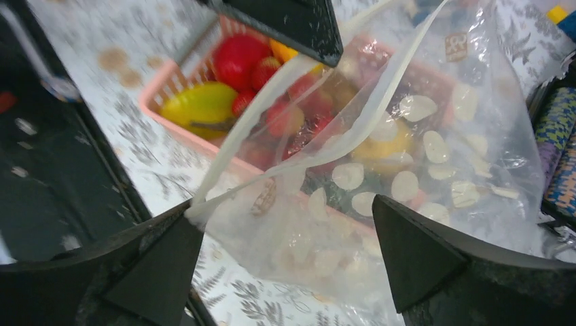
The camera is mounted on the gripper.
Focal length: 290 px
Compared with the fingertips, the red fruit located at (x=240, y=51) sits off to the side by 5.6 cm to the left.
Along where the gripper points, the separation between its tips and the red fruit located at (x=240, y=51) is 23.1 cm.
